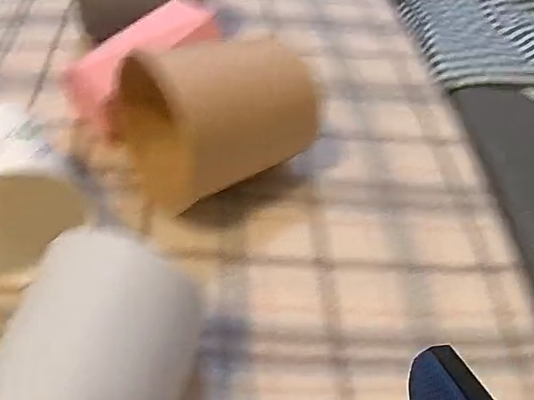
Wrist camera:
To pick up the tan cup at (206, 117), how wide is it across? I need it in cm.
7.2
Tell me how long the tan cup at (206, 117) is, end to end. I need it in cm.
11.2
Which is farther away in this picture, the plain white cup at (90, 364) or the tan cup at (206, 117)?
tan cup
